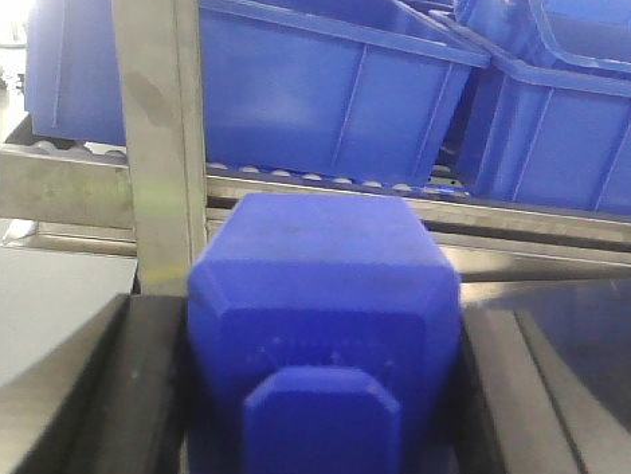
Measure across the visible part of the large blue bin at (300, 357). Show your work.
True size: about 3.9 cm
Opposite edges: (195, 357), (455, 357)
Size in the image = 455 - 195 = 260 px
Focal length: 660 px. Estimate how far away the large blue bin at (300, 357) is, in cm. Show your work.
Distance = focal length * true size / size in the image = 660 * 3.9 / 260 = 9.9 cm
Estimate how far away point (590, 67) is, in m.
0.68
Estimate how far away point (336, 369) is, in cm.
8.8
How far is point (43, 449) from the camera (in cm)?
7.5
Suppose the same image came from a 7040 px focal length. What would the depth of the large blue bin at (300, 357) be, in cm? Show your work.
Distance = focal length * true size / size in the image = 7040 * 3.9 / 260 = 105.6 cm
